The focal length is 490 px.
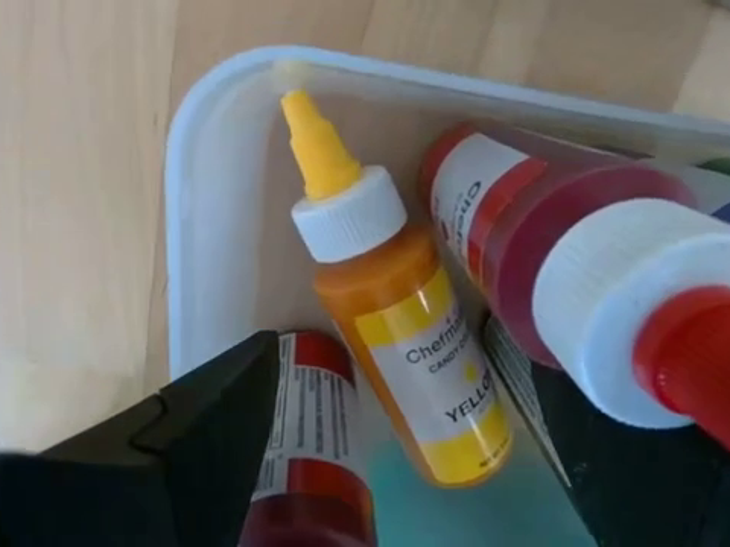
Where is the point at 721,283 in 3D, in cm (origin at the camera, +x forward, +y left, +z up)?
(5.5, -4.0, -0.1)

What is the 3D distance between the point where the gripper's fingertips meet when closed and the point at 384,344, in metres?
0.011

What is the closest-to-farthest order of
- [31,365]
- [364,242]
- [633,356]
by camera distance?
[633,356], [364,242], [31,365]

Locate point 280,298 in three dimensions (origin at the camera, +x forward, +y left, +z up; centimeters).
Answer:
(15.1, 2.6, -0.8)

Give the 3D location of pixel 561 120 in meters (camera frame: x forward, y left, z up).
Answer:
(0.129, -0.052, 0.040)

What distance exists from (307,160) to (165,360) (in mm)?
89

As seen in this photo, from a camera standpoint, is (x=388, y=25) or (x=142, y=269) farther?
(x=142, y=269)

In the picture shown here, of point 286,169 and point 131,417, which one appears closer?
point 131,417

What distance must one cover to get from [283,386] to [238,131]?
0.068 metres

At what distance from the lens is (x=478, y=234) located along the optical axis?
0.090 metres

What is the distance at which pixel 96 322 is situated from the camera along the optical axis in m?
0.151

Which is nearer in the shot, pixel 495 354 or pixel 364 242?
pixel 364 242

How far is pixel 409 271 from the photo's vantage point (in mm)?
113

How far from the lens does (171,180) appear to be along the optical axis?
135 millimetres

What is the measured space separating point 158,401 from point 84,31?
0.328 feet

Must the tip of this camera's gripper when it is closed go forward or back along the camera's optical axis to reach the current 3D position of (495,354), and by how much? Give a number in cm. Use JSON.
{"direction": "forward", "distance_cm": 3.6}

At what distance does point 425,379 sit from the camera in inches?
4.78

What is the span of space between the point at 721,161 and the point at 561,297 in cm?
10.3

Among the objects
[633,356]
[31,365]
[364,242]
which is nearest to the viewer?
[633,356]

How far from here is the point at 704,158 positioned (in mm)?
137

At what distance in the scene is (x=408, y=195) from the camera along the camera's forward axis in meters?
0.140

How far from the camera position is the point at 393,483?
16.0 centimetres

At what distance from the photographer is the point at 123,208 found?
138 mm

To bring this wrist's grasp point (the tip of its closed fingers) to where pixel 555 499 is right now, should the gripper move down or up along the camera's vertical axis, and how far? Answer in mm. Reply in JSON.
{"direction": "down", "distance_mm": 53}

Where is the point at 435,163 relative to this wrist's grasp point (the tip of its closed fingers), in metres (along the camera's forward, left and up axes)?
(0.015, -0.007, 0.046)

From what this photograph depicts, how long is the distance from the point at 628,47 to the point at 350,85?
7.4 cm

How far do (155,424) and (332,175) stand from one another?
63 millimetres
